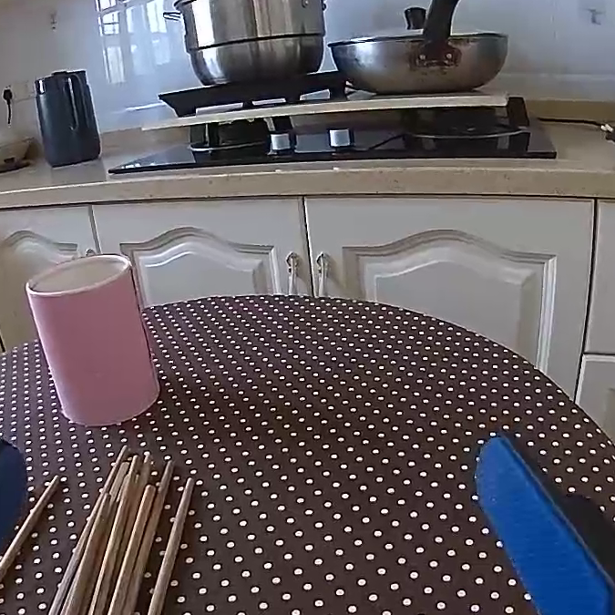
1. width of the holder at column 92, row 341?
3.1 inches.
